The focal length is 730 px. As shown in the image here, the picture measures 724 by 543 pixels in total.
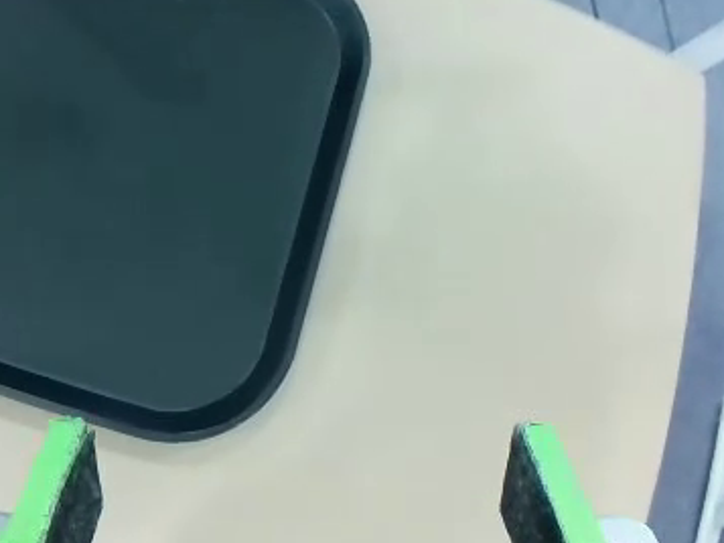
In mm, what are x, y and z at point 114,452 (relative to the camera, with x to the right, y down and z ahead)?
(-119, 90, 337)

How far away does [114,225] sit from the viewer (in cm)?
34.6

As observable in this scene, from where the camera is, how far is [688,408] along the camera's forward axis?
1.427 metres

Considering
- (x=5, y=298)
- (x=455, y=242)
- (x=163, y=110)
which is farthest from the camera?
(x=455, y=242)

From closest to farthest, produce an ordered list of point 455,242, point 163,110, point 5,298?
point 5,298 → point 163,110 → point 455,242

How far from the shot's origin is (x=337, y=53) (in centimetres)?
39.0

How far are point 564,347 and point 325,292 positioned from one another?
0.143 m

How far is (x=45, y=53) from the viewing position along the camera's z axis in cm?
34.6

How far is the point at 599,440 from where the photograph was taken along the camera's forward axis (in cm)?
40.9

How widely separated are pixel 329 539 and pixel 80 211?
20.8 cm

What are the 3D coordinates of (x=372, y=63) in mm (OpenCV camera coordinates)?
(6, -115, 398)

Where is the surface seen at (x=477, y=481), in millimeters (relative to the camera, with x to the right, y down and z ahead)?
(63, 114, 386)

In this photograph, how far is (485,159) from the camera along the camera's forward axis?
41.0 cm

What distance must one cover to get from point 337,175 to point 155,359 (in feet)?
0.424

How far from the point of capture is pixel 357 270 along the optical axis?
381 mm

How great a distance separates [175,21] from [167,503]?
9.85 inches

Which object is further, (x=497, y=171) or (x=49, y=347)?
(x=497, y=171)

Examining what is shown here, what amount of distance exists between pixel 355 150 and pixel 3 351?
0.210m

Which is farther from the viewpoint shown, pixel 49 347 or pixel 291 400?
pixel 291 400

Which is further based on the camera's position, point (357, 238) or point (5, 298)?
point (357, 238)

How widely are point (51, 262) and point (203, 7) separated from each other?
159 mm

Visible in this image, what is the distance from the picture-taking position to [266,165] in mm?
371

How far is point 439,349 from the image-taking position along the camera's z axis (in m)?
0.389
